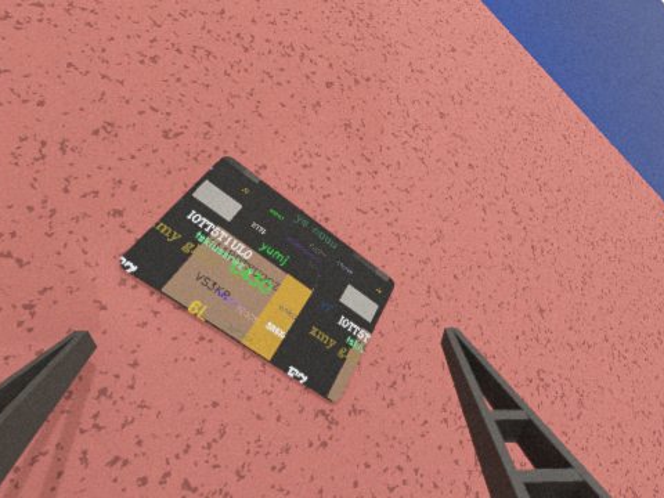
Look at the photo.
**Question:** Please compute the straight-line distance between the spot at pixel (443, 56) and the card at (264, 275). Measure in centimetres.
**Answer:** 17.6 cm

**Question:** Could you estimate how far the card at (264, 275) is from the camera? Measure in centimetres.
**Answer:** 11.7 cm

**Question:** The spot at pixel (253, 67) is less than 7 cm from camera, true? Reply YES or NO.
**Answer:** NO

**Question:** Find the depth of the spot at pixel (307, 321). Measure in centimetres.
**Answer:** 11.9 cm

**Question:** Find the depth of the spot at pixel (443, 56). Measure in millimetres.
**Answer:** 196 mm

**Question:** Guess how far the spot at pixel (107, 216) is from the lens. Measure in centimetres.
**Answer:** 10.5 cm

